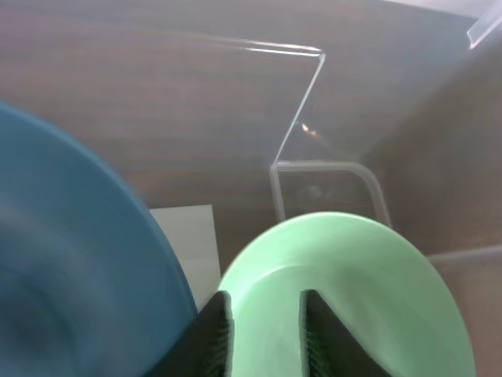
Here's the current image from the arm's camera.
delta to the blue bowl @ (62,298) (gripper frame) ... 3 inches left, 1 inch down, 1 inch forward
